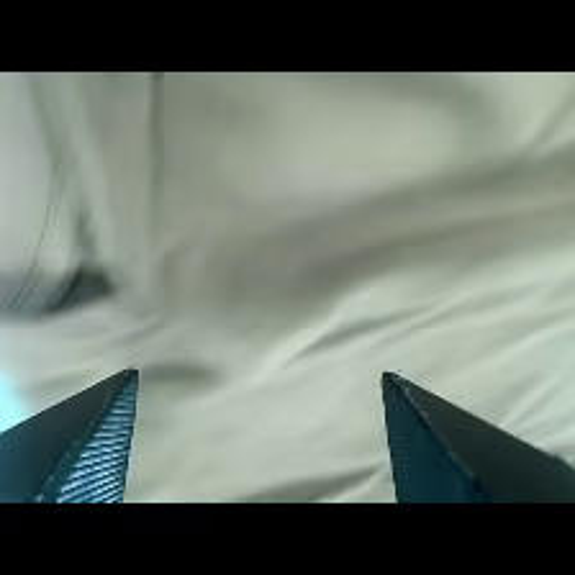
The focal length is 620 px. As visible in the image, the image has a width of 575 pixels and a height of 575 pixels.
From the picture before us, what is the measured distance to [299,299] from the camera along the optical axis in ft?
0.70

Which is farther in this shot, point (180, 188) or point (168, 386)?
point (168, 386)

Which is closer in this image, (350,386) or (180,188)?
(180,188)

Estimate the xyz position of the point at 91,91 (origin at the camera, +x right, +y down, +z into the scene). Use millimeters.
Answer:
(-43, -50, 150)

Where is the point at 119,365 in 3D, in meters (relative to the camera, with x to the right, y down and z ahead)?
(-0.051, 0.023, 0.211)

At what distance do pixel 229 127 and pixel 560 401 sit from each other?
236mm

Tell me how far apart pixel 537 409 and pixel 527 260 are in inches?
4.33

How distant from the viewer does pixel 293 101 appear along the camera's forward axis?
0.542ft

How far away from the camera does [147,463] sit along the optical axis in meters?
0.25

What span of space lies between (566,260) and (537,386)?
8.0 centimetres

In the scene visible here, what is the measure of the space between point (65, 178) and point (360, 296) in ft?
0.36

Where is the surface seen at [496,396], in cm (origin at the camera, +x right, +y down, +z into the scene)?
(10.8, 4.7, 29.0)

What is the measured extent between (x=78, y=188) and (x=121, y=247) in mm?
23

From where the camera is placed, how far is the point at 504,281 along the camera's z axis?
237 mm

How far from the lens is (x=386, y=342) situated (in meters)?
0.24

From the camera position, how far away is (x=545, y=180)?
0.689ft

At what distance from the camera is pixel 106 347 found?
0.673 ft

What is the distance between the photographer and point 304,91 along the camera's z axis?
164 mm

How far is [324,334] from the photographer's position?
22.8 centimetres

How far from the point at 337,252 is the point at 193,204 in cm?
5.3
